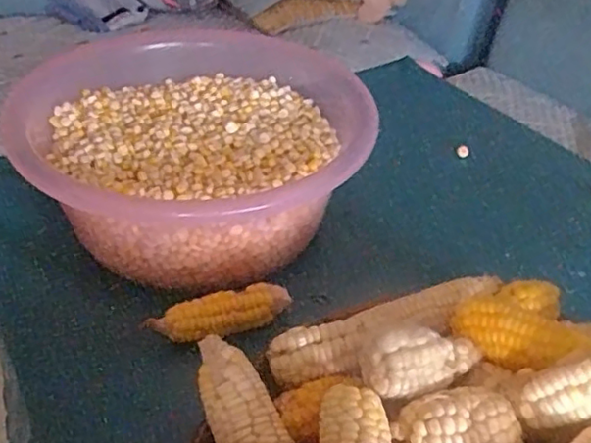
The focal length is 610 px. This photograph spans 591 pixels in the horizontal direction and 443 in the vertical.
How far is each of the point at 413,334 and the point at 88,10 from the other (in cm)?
145.4

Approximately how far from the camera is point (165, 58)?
0.705 metres

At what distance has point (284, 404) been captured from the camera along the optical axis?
395 millimetres

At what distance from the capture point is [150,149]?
584mm

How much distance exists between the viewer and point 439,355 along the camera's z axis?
1.270ft

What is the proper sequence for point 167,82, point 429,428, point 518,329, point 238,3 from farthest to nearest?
point 238,3 > point 167,82 > point 518,329 > point 429,428

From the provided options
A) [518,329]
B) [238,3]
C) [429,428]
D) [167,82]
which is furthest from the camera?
[238,3]

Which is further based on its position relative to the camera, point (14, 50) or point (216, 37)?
point (14, 50)

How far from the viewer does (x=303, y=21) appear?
168.2 cm

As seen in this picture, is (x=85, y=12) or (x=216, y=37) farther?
(x=85, y=12)

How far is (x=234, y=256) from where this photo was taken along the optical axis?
53.6cm

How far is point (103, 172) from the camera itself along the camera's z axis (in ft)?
1.817

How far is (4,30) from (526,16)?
1.325 meters

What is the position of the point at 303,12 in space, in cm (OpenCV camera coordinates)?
(2.1, -57.1, 167.7)

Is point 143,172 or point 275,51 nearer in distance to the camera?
point 143,172

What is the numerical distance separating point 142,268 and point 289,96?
10.05 inches

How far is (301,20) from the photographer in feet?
5.510

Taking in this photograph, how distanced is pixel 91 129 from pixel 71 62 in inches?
4.57

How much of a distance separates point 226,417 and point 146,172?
0.272 metres

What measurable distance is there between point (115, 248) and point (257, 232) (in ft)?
0.416

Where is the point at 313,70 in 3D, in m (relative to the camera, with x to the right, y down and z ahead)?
(0.022, -0.187, 0.759)

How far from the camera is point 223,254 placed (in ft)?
1.732

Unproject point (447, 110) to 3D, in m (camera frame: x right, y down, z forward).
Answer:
(0.200, -0.147, 0.816)
